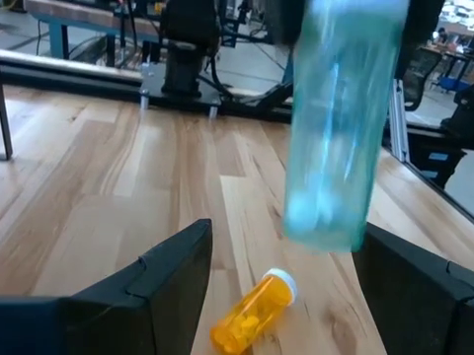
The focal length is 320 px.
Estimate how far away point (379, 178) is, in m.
0.459
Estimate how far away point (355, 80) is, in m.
0.078
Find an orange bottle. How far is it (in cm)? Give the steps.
Position in the image: (256, 315)
Opposite edges: (240, 299), (270, 329)
Size in pixels = √((270 - 240)² + (329 - 299)²) = 42 px
Actual size ≈ 2.8 cm
Depth = focal length × actual size / size in pixels = 320 × 2.8 / 42 = 21.3 cm
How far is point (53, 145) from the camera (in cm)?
34.7
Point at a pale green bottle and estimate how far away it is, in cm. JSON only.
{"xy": [337, 128], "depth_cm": 8.1}
